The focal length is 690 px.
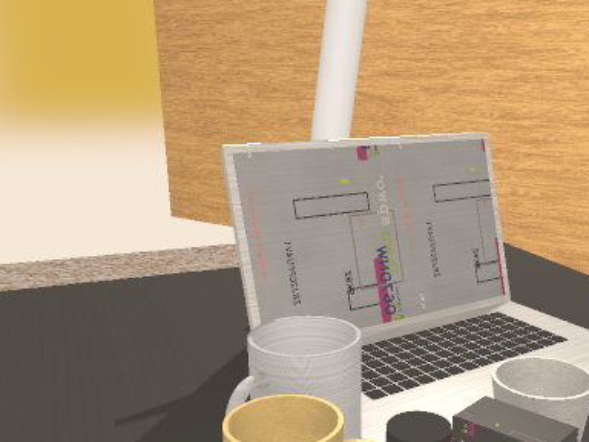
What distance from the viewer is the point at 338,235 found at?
757 mm

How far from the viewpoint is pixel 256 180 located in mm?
721

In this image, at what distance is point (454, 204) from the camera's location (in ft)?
2.742

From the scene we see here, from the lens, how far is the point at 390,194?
79.4cm

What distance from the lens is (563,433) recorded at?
0.405 meters

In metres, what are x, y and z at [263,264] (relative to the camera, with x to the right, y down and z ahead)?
(-0.031, 0.045, 0.713)

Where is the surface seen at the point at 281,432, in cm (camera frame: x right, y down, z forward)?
(-0.9, 13.9, 44.9)

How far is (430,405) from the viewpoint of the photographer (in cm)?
58.7

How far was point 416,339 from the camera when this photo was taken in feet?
2.432

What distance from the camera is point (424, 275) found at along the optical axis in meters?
0.803

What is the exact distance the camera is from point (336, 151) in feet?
2.518
